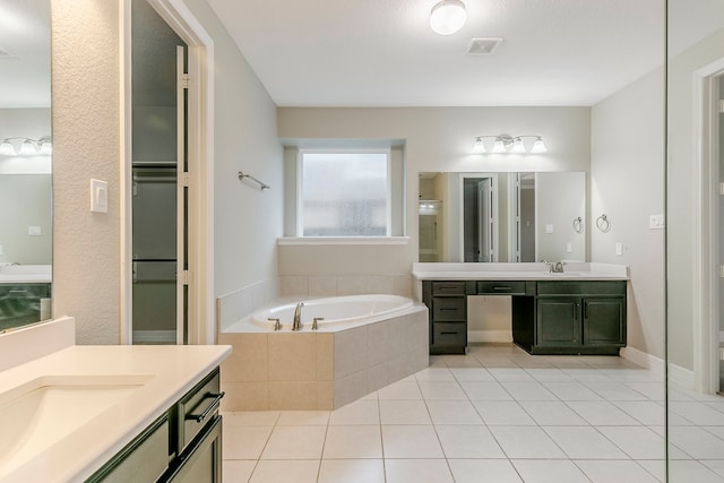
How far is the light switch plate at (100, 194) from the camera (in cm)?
133.8
